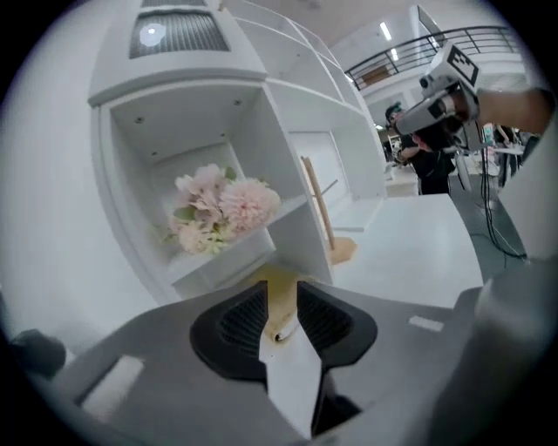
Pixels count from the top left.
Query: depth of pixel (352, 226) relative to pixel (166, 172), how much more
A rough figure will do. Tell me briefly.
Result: Behind pixel (166, 172), at a greater camera distance, sits pixel (352, 226), by 27 centimeters.
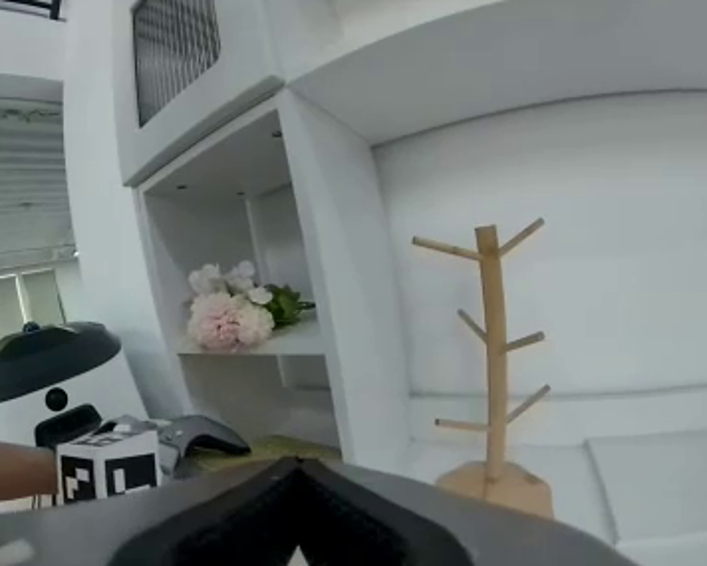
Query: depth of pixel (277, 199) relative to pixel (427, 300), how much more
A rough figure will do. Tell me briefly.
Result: Behind pixel (427, 300), at a greater camera distance, sits pixel (277, 199), by 8 centimeters.
